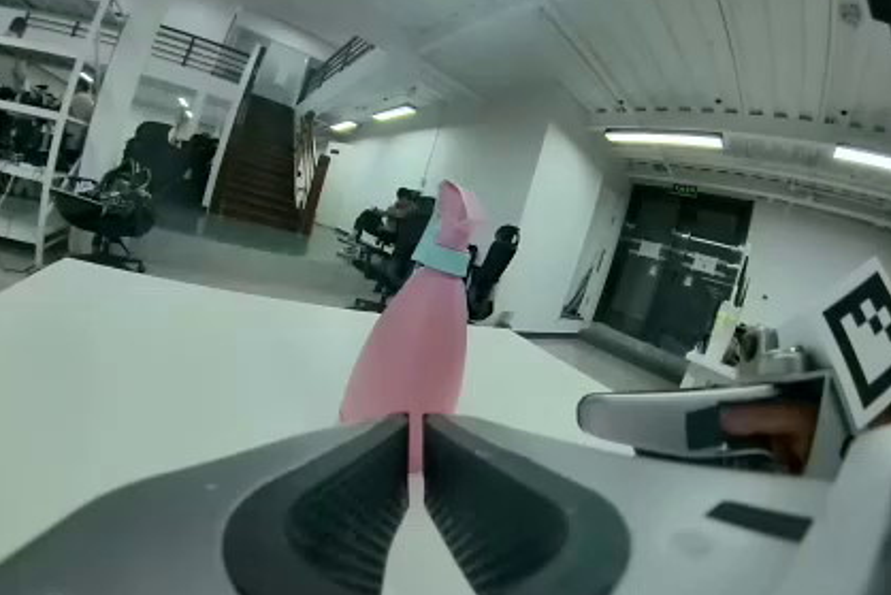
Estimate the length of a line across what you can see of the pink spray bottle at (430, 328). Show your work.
Actual size ~ 5.5 cm
Opposite edges: (387, 307), (466, 345)
Size in pixels = sqrt((466 - 387)**2 + (345 - 307)**2) = 88 px
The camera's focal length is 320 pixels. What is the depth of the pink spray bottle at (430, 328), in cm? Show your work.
Distance = focal length * actual size / size in pixels = 320 * 5.5 / 88 = 20.0 cm
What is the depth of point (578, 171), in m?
3.520
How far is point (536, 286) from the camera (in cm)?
365.9
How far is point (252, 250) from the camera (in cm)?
267.9
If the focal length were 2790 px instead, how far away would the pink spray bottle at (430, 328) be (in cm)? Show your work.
Distance = focal length * actual size / size in pixels = 2790 * 5.5 / 88 = 174.4 cm
